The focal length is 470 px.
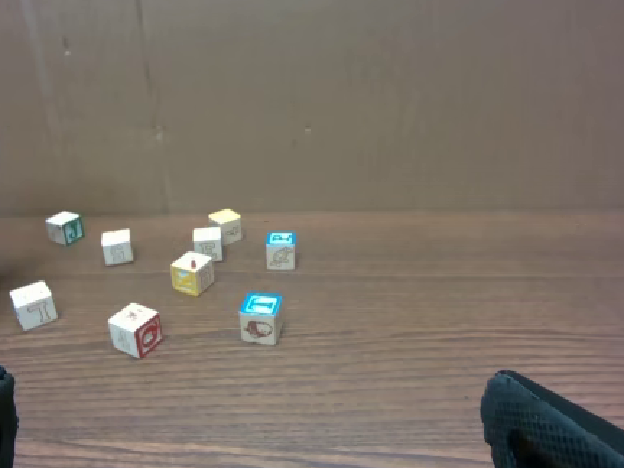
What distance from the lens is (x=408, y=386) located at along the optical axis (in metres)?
0.354

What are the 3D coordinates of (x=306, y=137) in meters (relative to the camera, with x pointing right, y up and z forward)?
(-0.008, 0.123, 0.598)

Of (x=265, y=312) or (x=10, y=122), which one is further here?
(x=10, y=122)

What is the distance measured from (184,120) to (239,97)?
0.077m

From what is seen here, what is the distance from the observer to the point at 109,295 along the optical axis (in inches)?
17.92

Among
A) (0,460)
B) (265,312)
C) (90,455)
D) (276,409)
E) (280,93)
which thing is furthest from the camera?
(280,93)

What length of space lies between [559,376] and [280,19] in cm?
44.6

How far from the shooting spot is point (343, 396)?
34.3cm

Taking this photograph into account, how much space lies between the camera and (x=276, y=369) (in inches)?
14.46

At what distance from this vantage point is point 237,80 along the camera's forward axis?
56.3 cm

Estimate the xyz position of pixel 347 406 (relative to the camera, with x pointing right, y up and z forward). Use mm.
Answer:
(24, -120, 335)

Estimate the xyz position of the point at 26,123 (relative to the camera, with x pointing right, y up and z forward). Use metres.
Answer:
(-0.378, 0.147, 0.578)

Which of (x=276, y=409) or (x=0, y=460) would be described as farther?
(x=276, y=409)

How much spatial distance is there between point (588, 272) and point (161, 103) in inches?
20.21

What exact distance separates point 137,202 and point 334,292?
32.7 cm

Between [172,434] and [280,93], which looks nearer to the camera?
[172,434]

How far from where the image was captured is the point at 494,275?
1.627 ft

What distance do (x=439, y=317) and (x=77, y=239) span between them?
1.415 feet

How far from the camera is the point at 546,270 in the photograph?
50.3 cm

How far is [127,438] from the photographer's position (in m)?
0.304

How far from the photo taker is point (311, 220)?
0.617m

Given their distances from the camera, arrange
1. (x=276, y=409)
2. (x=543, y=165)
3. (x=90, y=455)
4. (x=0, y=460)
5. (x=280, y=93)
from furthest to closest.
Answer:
1. (x=543, y=165)
2. (x=280, y=93)
3. (x=276, y=409)
4. (x=90, y=455)
5. (x=0, y=460)

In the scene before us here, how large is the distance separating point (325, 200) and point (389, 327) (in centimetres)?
25.8
